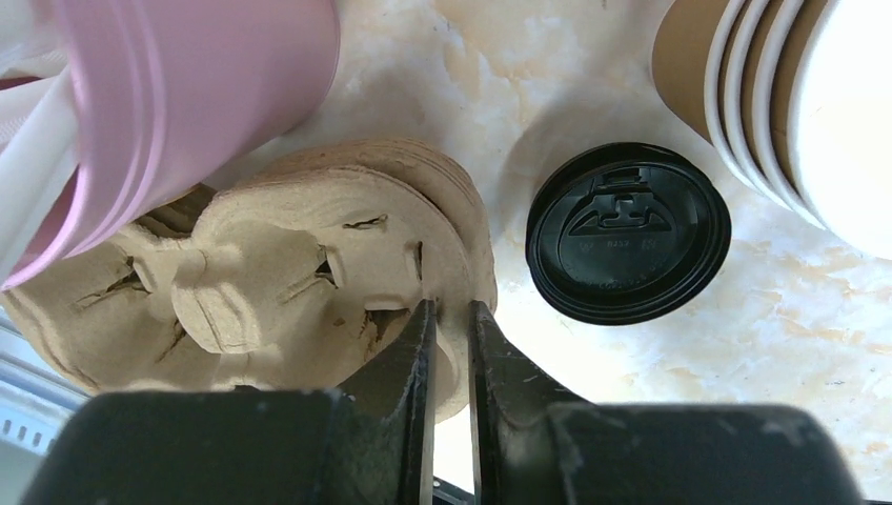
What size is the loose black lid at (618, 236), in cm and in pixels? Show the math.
Physical span: about 9.2 cm
Opposite edges: (538, 287), (708, 181)
Apparent span = sqrt((708 - 538)^2 + (287 - 181)^2) = 200 px
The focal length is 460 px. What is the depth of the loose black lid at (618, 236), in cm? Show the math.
Distance = focal length * physical span / apparent span = 460 * 9.2 / 200 = 21.2 cm
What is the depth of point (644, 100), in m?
0.22
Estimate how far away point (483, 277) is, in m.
0.16
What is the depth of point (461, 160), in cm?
23.6
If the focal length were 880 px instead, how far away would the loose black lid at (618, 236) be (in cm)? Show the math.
Distance = focal length * physical span / apparent span = 880 * 9.2 / 200 = 40.5 cm
